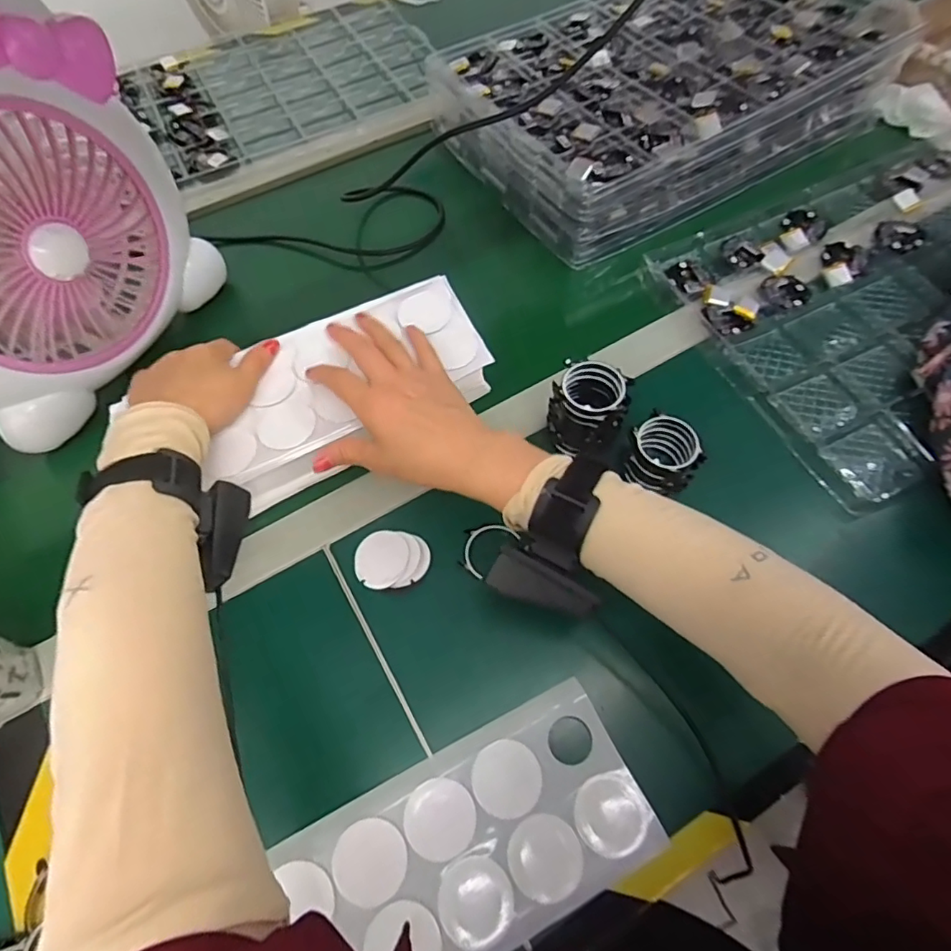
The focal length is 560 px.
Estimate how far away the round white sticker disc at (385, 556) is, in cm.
42.1
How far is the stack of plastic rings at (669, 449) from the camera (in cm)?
43.2
